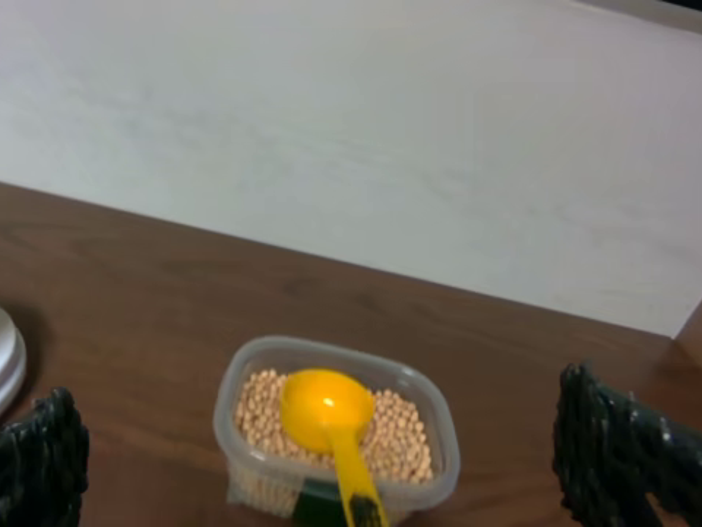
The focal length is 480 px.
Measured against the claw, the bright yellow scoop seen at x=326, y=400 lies right.
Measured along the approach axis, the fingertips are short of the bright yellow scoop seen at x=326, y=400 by 19.8 cm.
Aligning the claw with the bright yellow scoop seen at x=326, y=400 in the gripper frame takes 1.3 cm to the right and 16.2 cm down.
